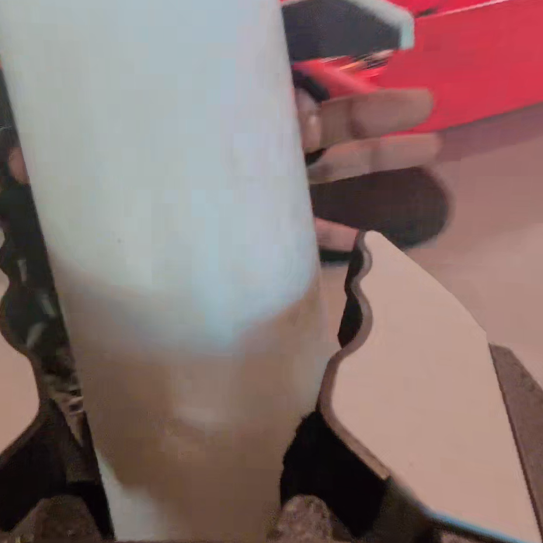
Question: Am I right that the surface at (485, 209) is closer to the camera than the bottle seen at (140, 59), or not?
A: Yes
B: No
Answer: B

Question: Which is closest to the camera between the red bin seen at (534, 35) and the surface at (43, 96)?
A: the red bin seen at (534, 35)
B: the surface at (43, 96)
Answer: B

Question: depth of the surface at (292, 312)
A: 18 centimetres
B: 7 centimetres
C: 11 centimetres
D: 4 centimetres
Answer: C

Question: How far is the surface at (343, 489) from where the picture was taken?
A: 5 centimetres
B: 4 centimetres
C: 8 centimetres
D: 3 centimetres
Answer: C

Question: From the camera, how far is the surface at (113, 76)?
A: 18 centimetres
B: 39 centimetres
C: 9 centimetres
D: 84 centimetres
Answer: C

